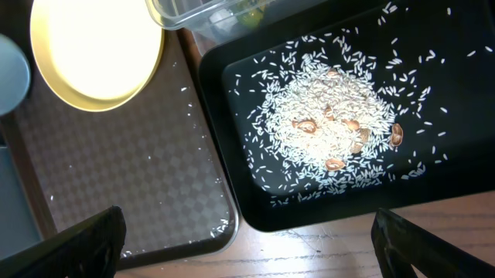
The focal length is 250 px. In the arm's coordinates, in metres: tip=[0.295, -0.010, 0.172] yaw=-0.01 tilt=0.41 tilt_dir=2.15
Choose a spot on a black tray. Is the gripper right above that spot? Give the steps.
Black tray: pixel (456, 34)
Going straight down, the gripper lands at: (286, 156)
Offset right in the image ≈ 0.147 m
Offset up in the image ≈ 0.115 m
Image right, in the arm's axes = (cos(yaw), sin(yaw)) = (cos(-0.01), sin(-0.01)) = (1.000, -0.010)
Image up, in the arm's axes = (-sin(yaw), cos(yaw)) = (0.010, 1.000)
Move = offset right × image right + offset up × image up = 0.147 × (1.000, -0.010) + 0.115 × (0.010, 1.000) = (0.148, 0.114) m
Target = tip + move = (0.295, -0.010) + (0.148, 0.114) = (0.443, 0.104) m
Distance to move = √(0.148² + 0.114²) = 0.187 m
Lined up (within 0.02 m)? 0.187 ≥ 0.02, so no
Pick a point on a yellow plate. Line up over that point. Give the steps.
Yellow plate: pixel (97, 37)
Going straight down, the gripper lands at: (286, 156)
Offset right in the image ≈ -0.233 m
Offset up in the image ≈ 0.140 m
Image right, in the arm's axes = (cos(yaw), sin(yaw)) = (cos(-0.01), sin(-0.01)) = (1.000, -0.010)
Image up, in the arm's axes = (-sin(yaw), cos(yaw)) = (0.010, 1.000)
Move = offset right × image right + offset up × image up = -0.233 × (1.000, -0.010) + 0.140 × (0.010, 1.000) = (-0.232, 0.142) m
Target = tip + move = (0.295, -0.010) + (-0.232, 0.142) = (0.063, 0.132) m
Distance to move = √((-0.232)² + 0.142²) = 0.272 m
Lined up before the move (within 0.02 m)? 0.272 ≥ 0.02, so no
